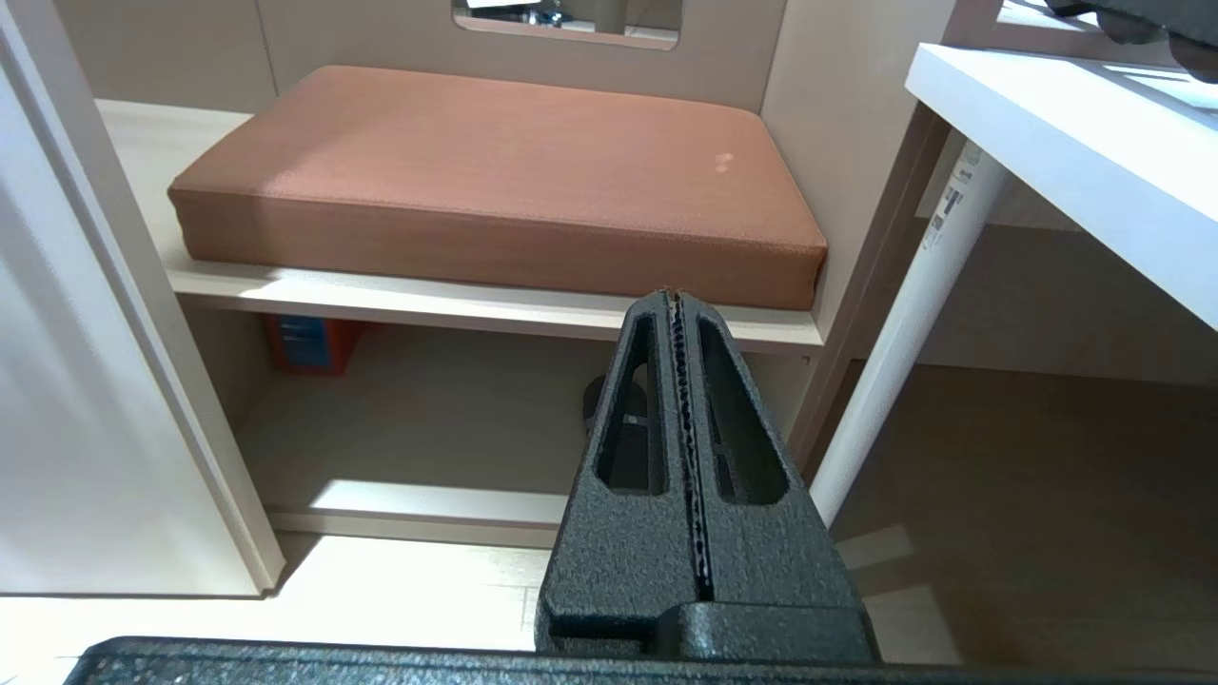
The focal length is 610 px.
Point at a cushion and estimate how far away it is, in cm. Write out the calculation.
Location: (495, 181)
Opposite edges: (201, 156), (809, 209)
Apparent span = sqrt((809 - 201)**2 + (209 - 156)**2) = 610 px
Physical span ~ 65.1 cm
Distance = focal length * physical span / apparent span = 610 * 65.1 / 610 = 65.1 cm
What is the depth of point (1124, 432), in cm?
116.3
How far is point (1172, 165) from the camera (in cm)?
27.1
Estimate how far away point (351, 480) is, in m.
0.862
